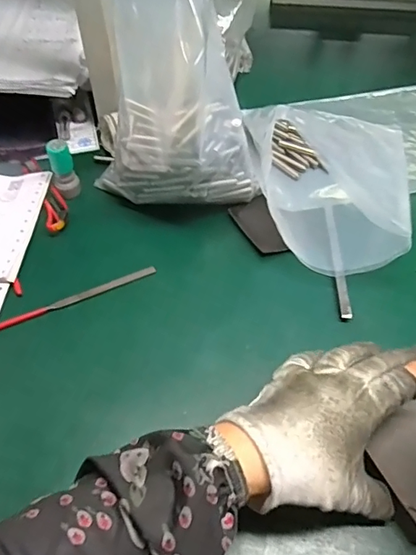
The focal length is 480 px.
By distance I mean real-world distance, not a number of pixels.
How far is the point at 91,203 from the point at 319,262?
240mm

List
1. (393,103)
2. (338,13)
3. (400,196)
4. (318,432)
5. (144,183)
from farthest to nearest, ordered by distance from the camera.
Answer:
1. (338,13)
2. (393,103)
3. (144,183)
4. (400,196)
5. (318,432)

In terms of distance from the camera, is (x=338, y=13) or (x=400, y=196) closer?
(x=400, y=196)

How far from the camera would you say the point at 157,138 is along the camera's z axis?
41.3 cm

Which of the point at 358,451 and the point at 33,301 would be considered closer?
the point at 358,451

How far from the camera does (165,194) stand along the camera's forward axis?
18.09 inches

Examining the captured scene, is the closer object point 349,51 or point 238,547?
point 238,547

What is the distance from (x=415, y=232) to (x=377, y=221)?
116mm

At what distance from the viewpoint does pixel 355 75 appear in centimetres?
91.5

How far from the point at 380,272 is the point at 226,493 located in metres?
0.262

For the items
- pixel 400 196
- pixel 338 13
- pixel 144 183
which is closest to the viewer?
pixel 400 196

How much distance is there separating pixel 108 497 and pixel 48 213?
30.1cm

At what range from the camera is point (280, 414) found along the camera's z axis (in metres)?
0.287

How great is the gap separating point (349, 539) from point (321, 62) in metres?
0.843

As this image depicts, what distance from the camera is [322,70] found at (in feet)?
3.004

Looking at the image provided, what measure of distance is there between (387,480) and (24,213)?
1.270 feet

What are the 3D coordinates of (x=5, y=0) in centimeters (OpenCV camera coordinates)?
(-29.4, -40.2, 68.3)

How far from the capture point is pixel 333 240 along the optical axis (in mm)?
454

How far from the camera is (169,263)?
0.464m

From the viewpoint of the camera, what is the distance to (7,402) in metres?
0.371

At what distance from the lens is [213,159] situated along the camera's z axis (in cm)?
42.2

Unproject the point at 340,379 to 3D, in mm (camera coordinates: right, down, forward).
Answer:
(86, 66, 317)

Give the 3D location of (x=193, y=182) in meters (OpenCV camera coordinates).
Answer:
(-0.013, -0.087, 0.435)
